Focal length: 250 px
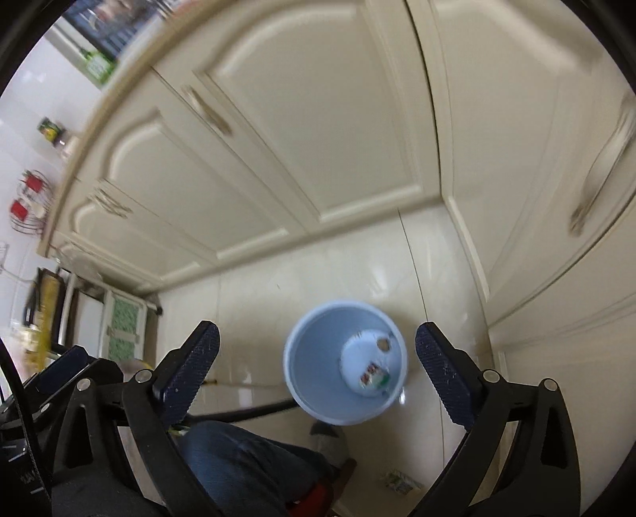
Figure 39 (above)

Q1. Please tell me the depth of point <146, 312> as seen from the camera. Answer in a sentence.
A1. That's 1.052 m.

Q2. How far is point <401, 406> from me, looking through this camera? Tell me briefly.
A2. Close to 0.555 m.

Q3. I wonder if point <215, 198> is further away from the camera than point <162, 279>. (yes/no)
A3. No

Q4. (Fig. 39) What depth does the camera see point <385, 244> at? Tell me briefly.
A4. Roughly 0.761 m from the viewpoint.

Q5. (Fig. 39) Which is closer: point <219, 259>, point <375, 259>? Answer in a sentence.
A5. The closer one is point <375, 259>.

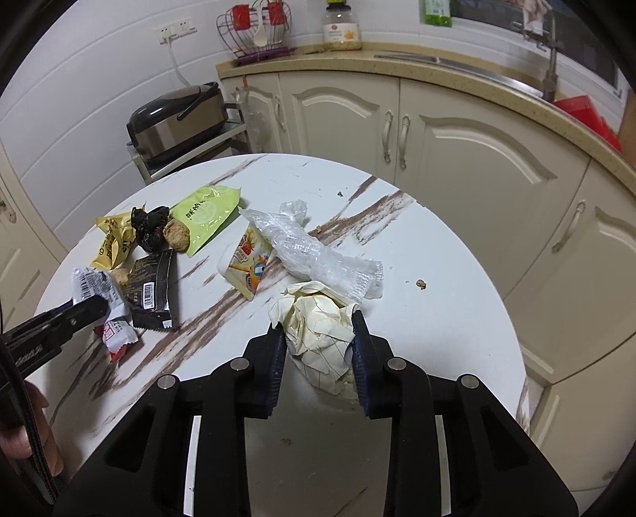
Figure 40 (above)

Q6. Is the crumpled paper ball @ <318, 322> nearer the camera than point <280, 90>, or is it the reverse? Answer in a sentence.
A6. The nearer one is the crumpled paper ball @ <318, 322>.

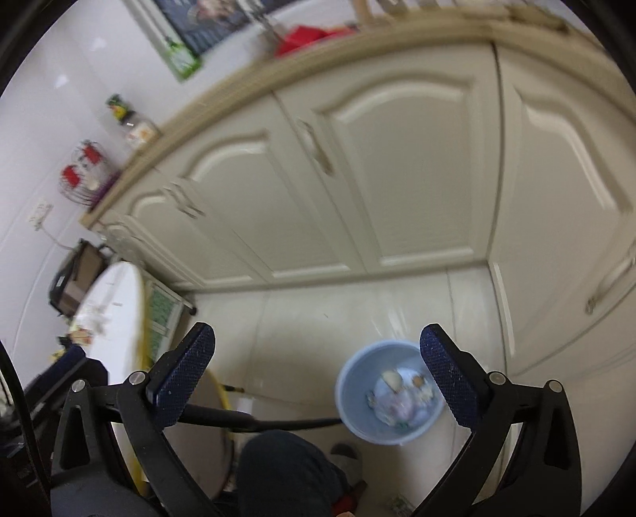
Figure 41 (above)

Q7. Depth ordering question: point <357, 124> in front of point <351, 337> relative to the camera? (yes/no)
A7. Yes

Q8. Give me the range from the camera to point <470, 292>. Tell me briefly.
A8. Around 0.722 m.

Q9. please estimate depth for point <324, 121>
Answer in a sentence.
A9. The depth is 0.427 m.

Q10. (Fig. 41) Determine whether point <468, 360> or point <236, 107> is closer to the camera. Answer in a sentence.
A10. Point <468, 360> is in front.

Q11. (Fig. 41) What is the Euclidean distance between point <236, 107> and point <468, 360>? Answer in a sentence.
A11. I get 0.524 m.

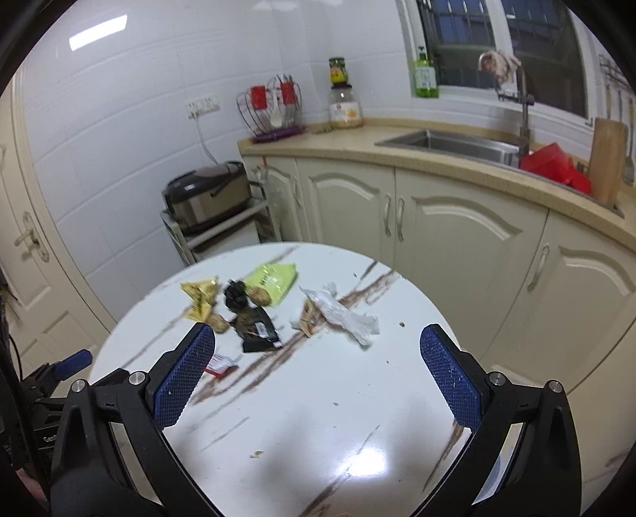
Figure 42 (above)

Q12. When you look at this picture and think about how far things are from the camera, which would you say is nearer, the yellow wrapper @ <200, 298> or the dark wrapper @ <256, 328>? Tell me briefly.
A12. the dark wrapper

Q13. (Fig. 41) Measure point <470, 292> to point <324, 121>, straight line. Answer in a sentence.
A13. It comes to 0.711 m.

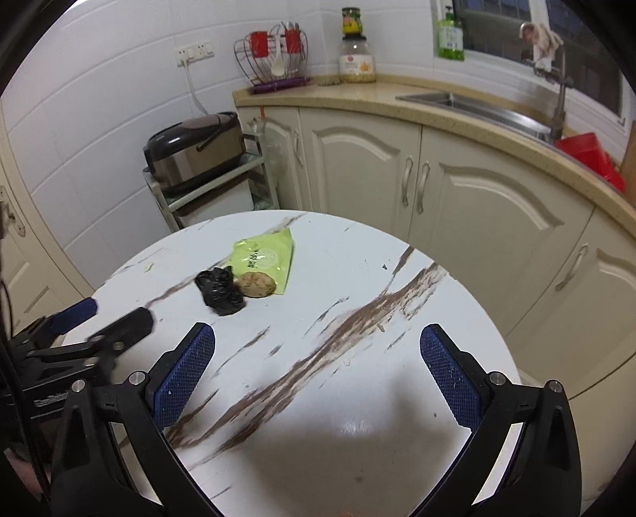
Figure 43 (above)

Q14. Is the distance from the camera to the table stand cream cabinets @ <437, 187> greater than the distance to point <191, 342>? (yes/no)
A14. Yes

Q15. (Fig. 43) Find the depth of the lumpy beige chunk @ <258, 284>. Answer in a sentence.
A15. Its depth is about 0.228 m.

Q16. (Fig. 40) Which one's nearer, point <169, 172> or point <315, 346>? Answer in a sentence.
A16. Point <315, 346> is closer to the camera.

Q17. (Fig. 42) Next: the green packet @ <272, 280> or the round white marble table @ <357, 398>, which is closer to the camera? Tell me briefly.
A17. The round white marble table.

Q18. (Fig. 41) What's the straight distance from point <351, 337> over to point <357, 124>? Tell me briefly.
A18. Around 0.683 m.

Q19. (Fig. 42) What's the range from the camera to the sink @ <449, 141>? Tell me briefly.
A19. 0.785 m.

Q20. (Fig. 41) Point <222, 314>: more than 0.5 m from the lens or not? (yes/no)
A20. Yes

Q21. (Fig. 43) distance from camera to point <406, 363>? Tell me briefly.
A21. 0.173 m, roughly.

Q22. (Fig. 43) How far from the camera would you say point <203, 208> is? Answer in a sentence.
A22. The depth is 0.790 m.

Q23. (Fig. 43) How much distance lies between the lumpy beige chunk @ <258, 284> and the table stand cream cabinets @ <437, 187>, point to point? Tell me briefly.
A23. Just about 0.479 m.

